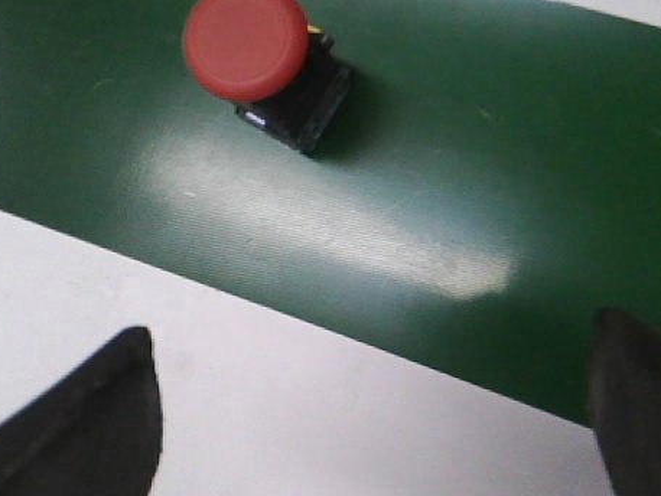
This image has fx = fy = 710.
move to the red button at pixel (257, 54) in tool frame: Left: 3.1 centimetres, up: 3.7 centimetres and forward: 8.2 centimetres
